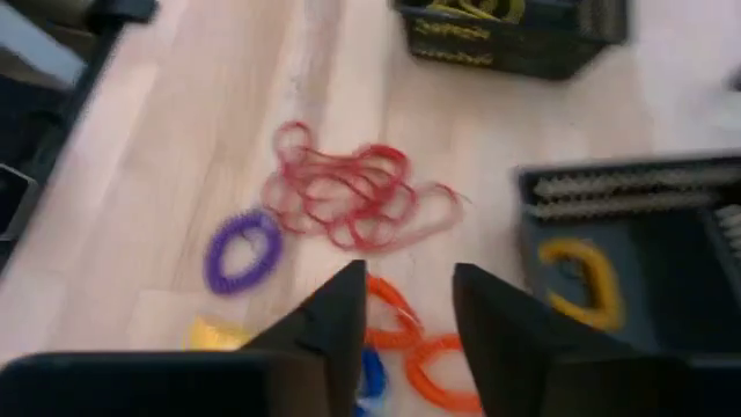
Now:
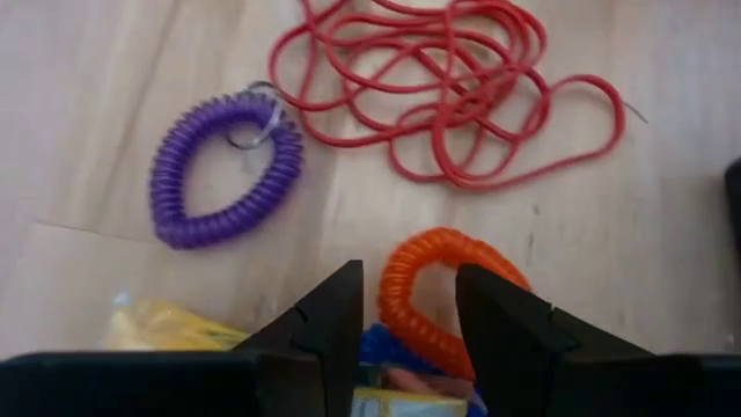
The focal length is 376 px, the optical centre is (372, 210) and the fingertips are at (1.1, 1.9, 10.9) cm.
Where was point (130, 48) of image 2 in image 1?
[186, 192]
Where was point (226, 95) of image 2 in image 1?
[240, 213]
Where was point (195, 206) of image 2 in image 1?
[225, 271]
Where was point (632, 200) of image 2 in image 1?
[466, 247]
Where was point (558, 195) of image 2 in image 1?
[425, 249]
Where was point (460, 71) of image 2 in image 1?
[365, 187]
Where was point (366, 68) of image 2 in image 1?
[315, 191]
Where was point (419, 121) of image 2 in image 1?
[344, 216]
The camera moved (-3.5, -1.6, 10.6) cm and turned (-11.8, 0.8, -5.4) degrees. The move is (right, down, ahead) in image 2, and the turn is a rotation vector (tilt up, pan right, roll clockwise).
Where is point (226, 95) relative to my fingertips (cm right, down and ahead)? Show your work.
Same point in image 1: (240, 213)
Lens distortion: small, but the point shifts too little to triangulate reliably
Depth by eye ≈ 12.8 cm
Right of the camera = (x - centre x) · depth / focal length = (226 - 372) · 12.8 / 376 = -5.0 cm
Down from the camera = (y - centre y) · depth / focal length = (95 - 210) · 12.8 / 376 = -3.9 cm
From the fingertips = (right, down, depth) - fingertips = (-5.0, -3.9, 12.8) - (1.1, 1.9, 10.9) = (-6.1, -5.8, 1.9) cm
Between the fingers? no
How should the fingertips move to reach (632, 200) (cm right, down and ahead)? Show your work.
Same point in image 1: (466, 247)
Lens distortion: small
With the camera's turn undone = (466, 247) rotated by (11.8, -0.8, 5.4) degrees = (460, 178)
Disparity in x = 460 - 632 = -172 px
Pixels from centre = 460 - 372 = 88 px
Depth = (focal length · move right - pixels from centre · move ahead) / disparity = (376 · (-3.5) - 88 · 10.6) / (-172) = (-1316 - 932.8) / (-172) = -2248.8 / (-172) = 13.1 cm
Right of the camera = (x - centre x) · depth / focal length = (632 - 372) · 13.1 / 376 = 9.1 cm
Down from the camera = (y - centre y) · depth / focal length = (200 - 210) · 13.1 / 376 = -0.3 cm
From the fingertips = (right, down, depth) - fingertips = (9.1, -0.3, 13.1) - (1.1, 1.9, 10.9) = (8.0, -2.2, 2.2) cm
Between the fingers? no
